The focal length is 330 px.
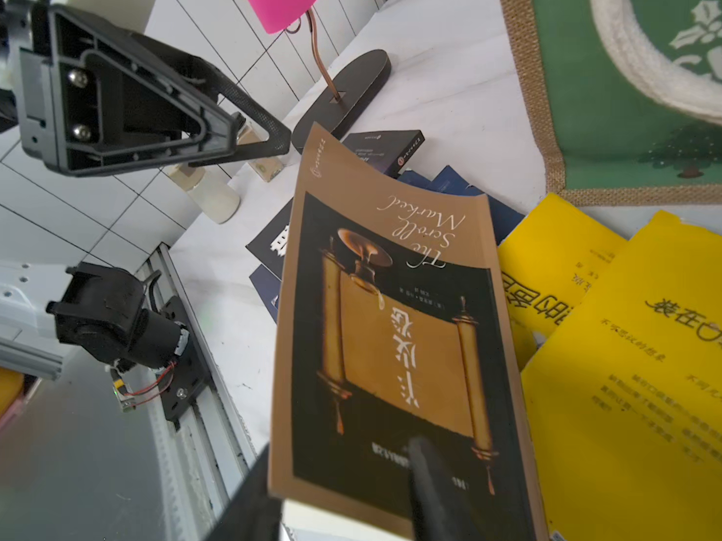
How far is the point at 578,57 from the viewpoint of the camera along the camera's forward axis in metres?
0.191

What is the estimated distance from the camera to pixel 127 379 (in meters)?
0.465

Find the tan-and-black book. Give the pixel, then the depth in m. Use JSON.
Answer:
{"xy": [389, 331], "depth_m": 0.143}

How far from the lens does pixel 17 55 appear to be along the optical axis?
14.2cm

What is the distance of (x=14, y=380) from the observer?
59.9cm

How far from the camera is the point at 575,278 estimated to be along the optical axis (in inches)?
8.83

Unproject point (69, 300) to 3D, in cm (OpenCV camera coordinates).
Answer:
(-31.7, 3.0, 34.3)

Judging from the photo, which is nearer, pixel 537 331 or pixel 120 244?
pixel 537 331

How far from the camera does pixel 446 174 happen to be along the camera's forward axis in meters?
0.302

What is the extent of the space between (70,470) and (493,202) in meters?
0.617

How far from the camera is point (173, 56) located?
196 millimetres

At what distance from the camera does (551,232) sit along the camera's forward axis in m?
0.237

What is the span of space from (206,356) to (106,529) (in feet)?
0.641

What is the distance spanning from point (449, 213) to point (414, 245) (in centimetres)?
5.7

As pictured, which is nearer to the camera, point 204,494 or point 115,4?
point 115,4

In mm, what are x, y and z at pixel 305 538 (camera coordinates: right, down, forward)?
(-44, 195, 255)

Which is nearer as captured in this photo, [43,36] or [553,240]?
[43,36]

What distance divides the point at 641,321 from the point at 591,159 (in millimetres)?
122
